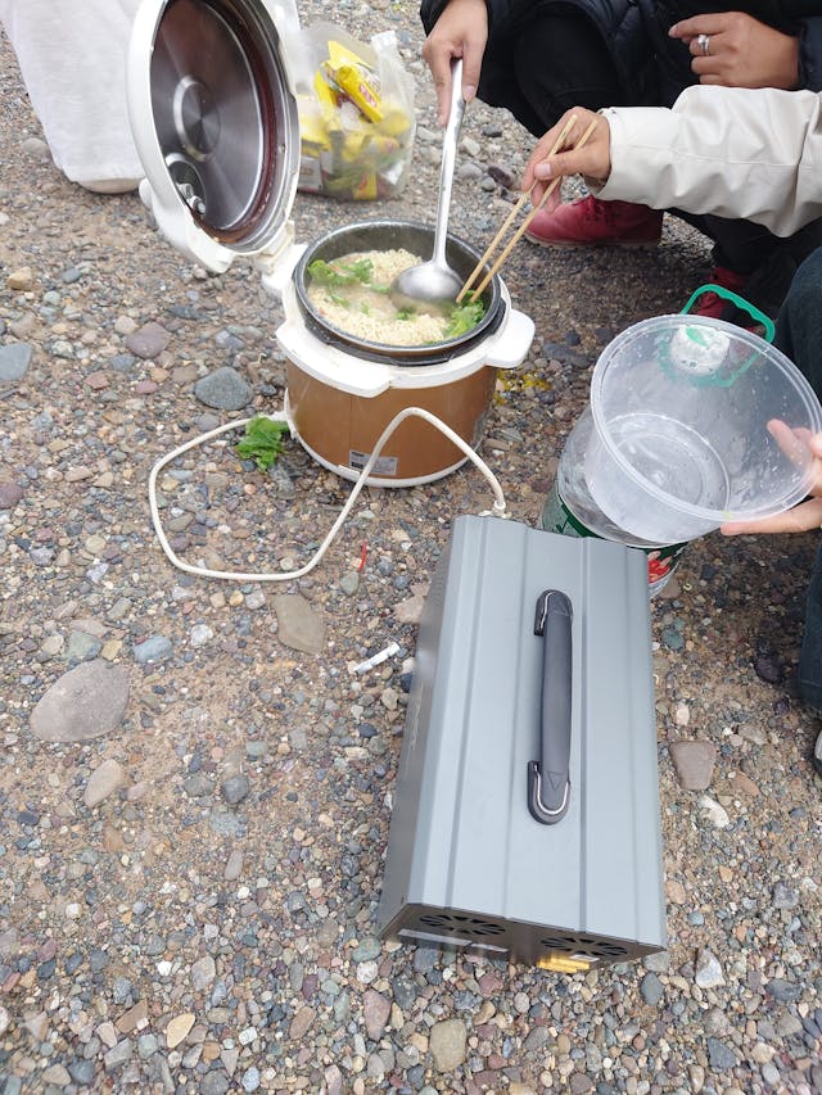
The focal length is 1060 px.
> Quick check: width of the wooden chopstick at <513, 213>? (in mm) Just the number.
6
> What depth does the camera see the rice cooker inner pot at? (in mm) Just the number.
1197
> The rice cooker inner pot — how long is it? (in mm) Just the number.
231
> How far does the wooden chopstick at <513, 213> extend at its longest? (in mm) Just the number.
223
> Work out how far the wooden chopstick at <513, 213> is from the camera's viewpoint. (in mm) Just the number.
1081
